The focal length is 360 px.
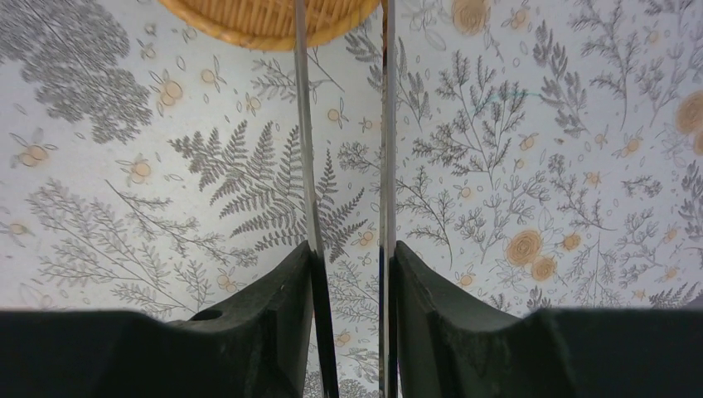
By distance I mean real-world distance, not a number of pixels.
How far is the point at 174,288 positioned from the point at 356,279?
0.150 m

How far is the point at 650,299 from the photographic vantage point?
43.0 cm

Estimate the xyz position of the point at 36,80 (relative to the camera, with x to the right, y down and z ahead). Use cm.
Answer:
(-19.4, -7.5, 21.6)

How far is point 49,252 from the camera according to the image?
0.837 ft

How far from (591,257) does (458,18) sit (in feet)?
0.945

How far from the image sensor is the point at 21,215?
0.242 metres

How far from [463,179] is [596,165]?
0.138 meters

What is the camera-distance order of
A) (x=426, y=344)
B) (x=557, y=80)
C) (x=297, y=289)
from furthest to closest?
(x=557, y=80) > (x=297, y=289) > (x=426, y=344)

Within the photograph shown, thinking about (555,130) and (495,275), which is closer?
(555,130)

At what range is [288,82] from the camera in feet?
0.817

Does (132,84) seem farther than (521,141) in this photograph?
No

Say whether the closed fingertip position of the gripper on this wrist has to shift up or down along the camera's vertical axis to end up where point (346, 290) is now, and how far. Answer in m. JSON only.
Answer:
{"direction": "down", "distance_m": 0.061}

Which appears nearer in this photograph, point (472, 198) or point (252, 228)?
point (252, 228)

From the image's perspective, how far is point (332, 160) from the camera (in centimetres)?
27.7

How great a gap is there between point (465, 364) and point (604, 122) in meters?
0.354

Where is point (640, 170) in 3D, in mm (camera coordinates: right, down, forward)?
(282, -32, 351)

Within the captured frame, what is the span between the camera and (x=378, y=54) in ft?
0.839

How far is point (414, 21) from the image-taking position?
253 mm

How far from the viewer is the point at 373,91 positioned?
0.264 meters

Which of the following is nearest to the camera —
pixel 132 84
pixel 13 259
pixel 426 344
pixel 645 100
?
pixel 426 344

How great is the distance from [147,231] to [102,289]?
61 mm

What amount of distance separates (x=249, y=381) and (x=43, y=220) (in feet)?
0.895

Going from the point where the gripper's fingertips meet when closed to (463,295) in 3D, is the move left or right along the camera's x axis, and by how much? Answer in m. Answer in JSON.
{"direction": "right", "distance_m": 0.027}

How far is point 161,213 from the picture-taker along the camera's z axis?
263 mm

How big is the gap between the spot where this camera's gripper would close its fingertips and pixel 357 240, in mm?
159

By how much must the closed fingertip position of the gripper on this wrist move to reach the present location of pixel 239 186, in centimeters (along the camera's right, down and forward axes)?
(-8.5, -3.0, 11.9)

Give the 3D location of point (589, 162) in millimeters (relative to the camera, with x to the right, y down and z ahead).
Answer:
(220, -38, 333)
